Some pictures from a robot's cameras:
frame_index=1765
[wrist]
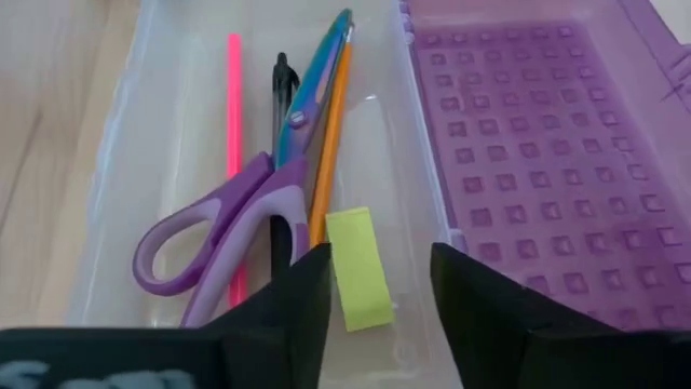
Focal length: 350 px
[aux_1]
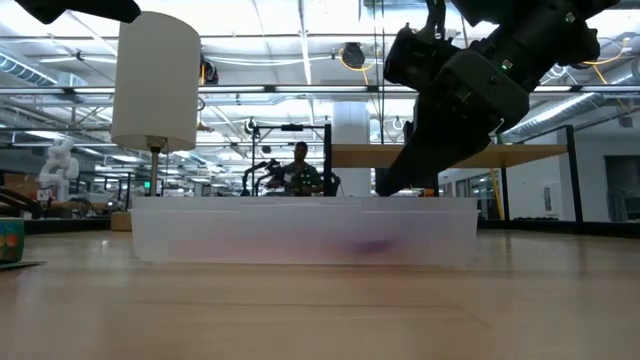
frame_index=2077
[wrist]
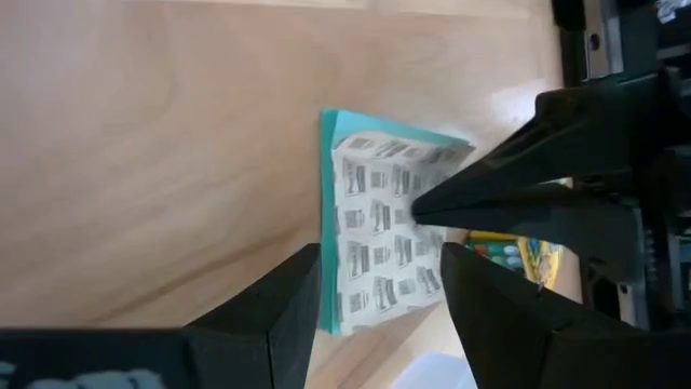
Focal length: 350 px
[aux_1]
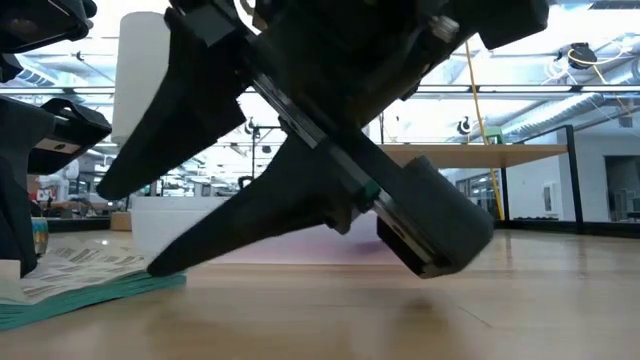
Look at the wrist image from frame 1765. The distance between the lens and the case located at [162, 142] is 17.7 centimetres.
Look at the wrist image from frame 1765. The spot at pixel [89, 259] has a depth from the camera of 15.9 centimetres.
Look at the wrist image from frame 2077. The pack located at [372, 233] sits 14.3 centimetres from the camera.
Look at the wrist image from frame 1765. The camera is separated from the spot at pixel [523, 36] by 21.8 centimetres.
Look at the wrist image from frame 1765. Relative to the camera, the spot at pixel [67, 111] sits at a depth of 19.4 centimetres.
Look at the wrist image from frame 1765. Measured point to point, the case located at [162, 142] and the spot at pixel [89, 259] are 6.4 centimetres apart.
